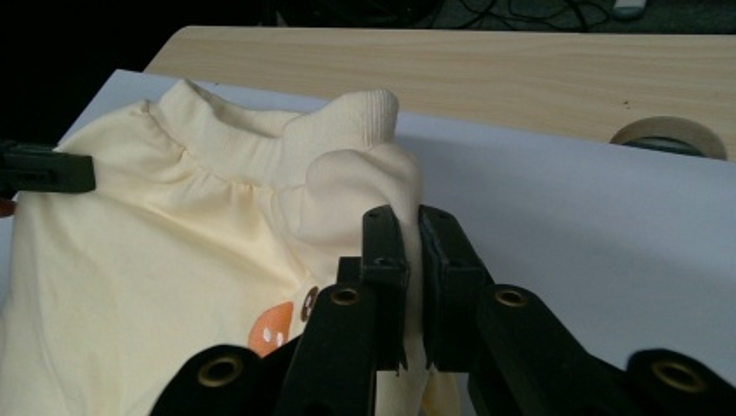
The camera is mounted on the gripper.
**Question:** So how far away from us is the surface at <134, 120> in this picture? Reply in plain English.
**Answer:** Looks like 23 cm.

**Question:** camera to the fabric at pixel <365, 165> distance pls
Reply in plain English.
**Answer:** Approximately 11 cm.

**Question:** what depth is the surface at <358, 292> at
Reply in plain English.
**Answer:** Estimated at 7 cm.

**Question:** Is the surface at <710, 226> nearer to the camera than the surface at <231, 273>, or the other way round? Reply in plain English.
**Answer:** The surface at <710, 226> sits closer.

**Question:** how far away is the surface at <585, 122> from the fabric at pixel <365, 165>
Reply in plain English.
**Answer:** 17 cm or so.

